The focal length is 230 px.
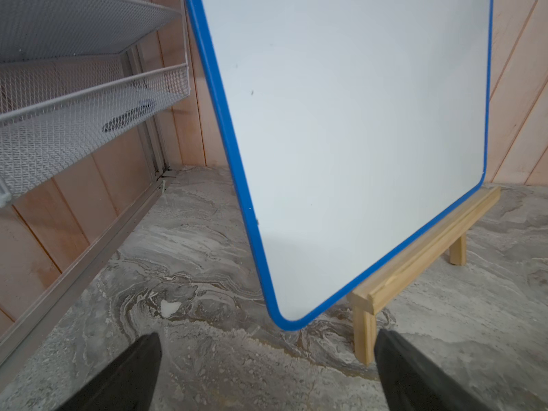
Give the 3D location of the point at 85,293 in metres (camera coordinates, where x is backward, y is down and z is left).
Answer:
(-0.235, 0.087, 0.199)

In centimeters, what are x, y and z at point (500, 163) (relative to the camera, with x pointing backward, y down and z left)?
(-45.8, -7.5, -43.8)

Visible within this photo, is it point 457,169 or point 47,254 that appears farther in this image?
point 47,254

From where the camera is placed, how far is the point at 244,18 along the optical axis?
0.095 m

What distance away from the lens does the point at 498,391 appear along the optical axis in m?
0.180

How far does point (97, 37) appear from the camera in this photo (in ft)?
0.926

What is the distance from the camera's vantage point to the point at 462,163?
8.48 inches

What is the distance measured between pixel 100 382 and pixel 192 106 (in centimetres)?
46.5

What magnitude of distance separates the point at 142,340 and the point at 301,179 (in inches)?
3.73

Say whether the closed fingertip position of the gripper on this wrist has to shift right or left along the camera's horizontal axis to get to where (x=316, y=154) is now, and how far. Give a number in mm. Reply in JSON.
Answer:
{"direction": "right", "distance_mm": 25}

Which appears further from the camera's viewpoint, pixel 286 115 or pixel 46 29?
pixel 46 29

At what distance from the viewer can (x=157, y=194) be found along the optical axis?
39.5 centimetres

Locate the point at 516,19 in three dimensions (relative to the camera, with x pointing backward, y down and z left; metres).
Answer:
(-0.357, -0.258, -0.358)

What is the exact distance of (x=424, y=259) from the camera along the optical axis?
0.168 metres

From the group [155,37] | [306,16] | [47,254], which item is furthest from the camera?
[155,37]

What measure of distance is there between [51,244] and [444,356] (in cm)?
45.2

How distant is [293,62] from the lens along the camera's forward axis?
0.110 m

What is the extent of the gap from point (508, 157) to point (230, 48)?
1.921 ft

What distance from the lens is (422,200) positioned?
185 mm

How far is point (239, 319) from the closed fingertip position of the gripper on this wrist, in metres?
0.136

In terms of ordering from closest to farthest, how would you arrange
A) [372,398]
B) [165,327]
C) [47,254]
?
[372,398]
[165,327]
[47,254]

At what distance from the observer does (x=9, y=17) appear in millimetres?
170

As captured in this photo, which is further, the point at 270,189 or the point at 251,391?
the point at 251,391

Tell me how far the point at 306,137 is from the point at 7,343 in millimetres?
302

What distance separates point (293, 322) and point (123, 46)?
1.477 feet

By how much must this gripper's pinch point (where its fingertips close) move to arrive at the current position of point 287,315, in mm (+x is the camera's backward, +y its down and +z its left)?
(-31, 4, -10)

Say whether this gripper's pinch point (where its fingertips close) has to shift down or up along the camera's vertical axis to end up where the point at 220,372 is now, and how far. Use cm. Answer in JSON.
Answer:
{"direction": "down", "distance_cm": 7.4}
